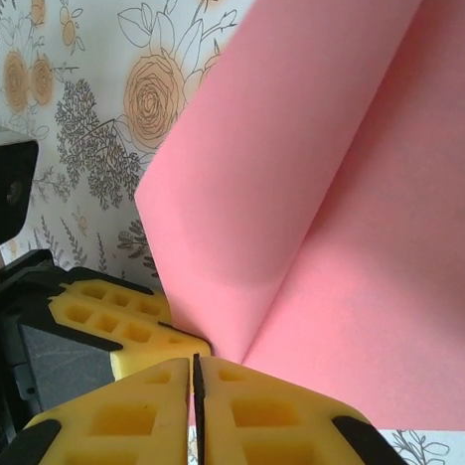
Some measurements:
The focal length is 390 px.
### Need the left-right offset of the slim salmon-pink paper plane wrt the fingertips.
38mm right.

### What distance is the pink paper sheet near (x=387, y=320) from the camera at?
~110mm.

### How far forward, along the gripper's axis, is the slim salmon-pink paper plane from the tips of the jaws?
~39mm.

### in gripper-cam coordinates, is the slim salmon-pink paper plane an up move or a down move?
Up.

